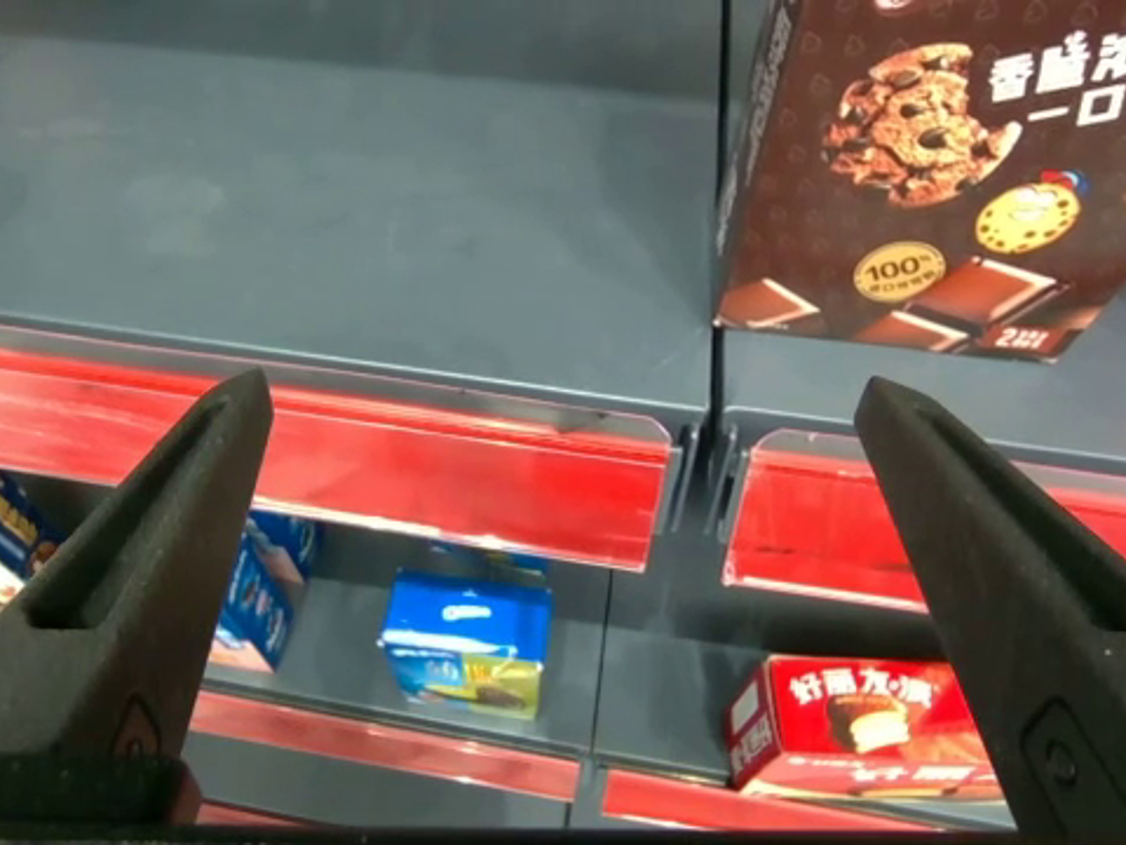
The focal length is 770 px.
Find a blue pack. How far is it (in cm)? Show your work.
Pixel: (463, 641)
Edge pixels: (382, 632), (545, 654)
Apparent size = √((545 − 382)² + (654 − 632)²) = 164 px
Real size ≈ 9.8 cm
Distance = focal length × real size ÷ apparent size = 770 × 9.8 ÷ 164 = 46.0 cm
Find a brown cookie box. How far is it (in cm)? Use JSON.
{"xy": [812, 212], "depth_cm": 17.6}
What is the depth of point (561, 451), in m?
0.202
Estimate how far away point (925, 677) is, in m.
0.453
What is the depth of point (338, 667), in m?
0.570
